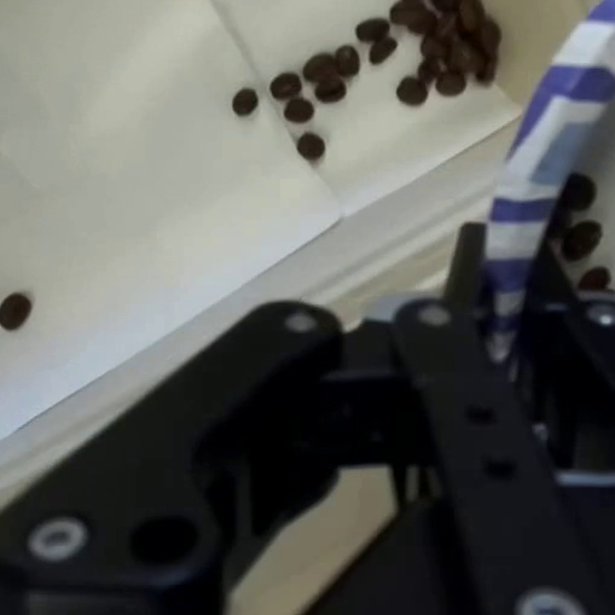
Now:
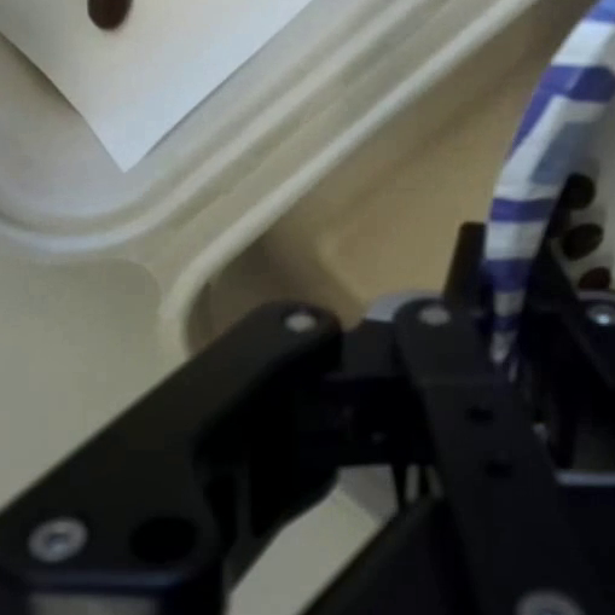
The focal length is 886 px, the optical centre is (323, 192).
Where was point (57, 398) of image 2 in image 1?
out of view
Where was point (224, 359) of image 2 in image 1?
on the gripper
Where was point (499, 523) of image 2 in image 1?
on the gripper
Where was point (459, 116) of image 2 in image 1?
hidden
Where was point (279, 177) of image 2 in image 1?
hidden
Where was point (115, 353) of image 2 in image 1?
out of view
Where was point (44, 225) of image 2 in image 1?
out of view
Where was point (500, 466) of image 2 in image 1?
on the gripper
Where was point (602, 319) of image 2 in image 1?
on the gripper
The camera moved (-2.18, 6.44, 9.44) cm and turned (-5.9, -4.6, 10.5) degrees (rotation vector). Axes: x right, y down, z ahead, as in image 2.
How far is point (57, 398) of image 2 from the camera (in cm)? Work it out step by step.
Match in image 1: out of view, so can't triangulate
Depth ~ 23.1 cm
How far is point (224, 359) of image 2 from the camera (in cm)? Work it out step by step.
Match in image 1: it moves with the camera, so can't triangulate
Depth ~ 11.5 cm
